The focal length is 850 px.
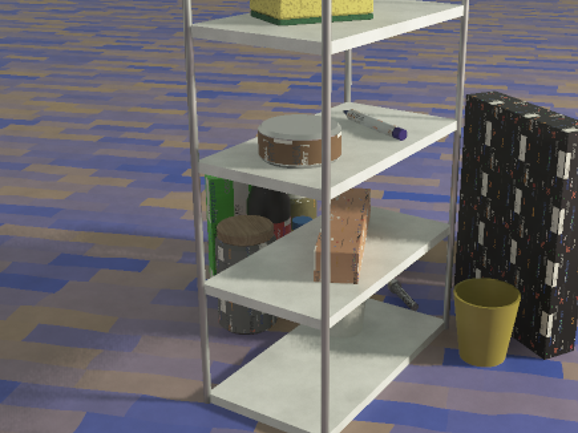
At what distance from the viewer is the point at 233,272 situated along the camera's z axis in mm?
940

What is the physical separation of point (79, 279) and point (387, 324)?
465 mm

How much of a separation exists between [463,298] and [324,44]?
445 millimetres

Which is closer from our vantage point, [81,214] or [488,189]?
[488,189]

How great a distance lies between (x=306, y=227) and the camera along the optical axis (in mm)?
1056

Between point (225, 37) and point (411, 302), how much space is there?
0.51 meters

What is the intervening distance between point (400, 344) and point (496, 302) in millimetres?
131

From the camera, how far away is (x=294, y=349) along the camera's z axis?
1050 mm

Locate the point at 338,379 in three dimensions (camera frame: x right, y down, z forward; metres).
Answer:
(0.057, 0.188, 0.987)

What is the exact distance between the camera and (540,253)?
100.5 cm

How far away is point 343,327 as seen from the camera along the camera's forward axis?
1.07 metres

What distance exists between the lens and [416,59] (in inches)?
108.97

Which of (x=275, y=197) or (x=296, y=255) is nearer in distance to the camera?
(x=296, y=255)

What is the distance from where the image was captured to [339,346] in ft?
3.46

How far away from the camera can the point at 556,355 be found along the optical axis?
1038mm

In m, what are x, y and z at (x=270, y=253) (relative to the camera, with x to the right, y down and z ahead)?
(-0.021, 0.042, 0.988)
